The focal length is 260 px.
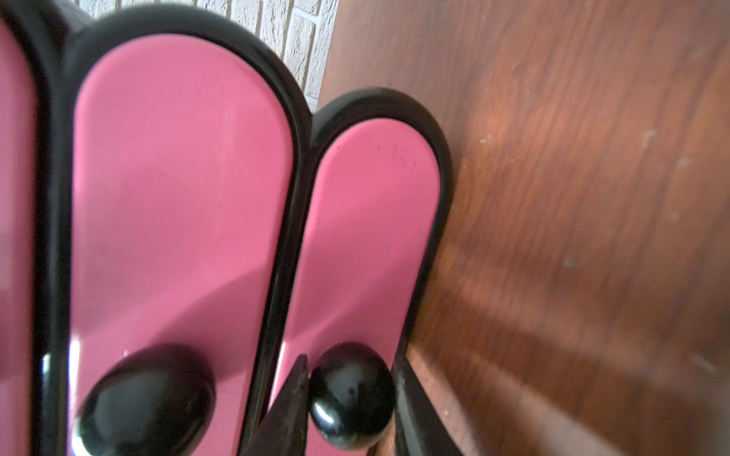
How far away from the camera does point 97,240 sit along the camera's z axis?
63mm

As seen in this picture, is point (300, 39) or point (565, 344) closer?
point (565, 344)

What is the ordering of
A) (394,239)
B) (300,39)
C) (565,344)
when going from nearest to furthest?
(565,344) → (394,239) → (300,39)

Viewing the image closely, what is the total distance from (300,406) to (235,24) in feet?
0.32

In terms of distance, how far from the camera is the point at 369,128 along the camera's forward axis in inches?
3.00

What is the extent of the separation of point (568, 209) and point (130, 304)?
11.7cm

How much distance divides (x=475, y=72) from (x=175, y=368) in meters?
0.14

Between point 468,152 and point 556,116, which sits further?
point 468,152

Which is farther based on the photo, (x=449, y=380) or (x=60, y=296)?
(x=449, y=380)

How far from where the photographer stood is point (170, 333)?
2.82 inches

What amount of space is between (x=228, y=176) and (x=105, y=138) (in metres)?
0.03

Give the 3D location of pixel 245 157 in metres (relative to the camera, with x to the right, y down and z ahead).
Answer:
(-0.028, -0.016, 0.068)

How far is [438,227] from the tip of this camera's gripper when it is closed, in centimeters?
6.2

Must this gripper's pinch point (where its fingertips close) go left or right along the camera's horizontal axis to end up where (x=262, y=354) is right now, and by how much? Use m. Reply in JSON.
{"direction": "left", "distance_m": 0.030}

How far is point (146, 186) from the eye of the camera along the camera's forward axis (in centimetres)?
6.3

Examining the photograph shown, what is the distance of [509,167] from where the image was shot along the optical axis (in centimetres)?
8.2

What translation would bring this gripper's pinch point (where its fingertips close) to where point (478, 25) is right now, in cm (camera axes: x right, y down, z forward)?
(5.1, -12.5, 0.8)

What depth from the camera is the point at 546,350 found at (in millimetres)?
65

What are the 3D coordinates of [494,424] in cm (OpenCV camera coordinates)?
(4.2, 5.5, 7.4)

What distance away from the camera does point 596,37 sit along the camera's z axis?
65 millimetres

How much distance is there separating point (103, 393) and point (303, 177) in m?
0.07

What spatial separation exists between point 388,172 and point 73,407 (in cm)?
10.9

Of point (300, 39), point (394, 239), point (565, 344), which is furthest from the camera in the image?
point (300, 39)

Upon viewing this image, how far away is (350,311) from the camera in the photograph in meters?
0.09

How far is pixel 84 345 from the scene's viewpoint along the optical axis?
2.66 inches

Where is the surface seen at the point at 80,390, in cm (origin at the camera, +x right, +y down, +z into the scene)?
(-7.4, 4.3, 7.0)

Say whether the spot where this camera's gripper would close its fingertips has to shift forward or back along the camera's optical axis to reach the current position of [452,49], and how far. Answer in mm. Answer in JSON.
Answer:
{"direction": "forward", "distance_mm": 22}
